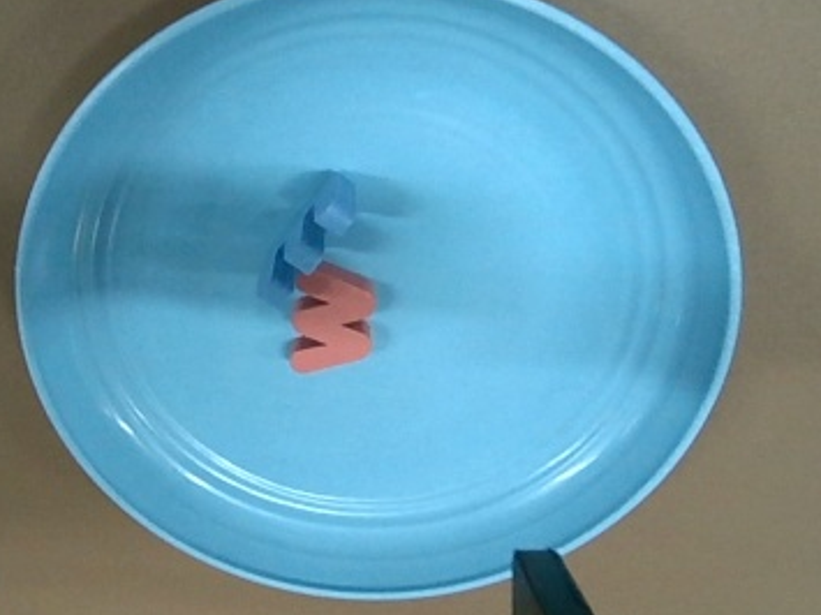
the blue plate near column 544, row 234 in-plane end effector correction: 7.8 centimetres to the right, then 5.0 centimetres up
depth at the blue plate: 25.4 centimetres
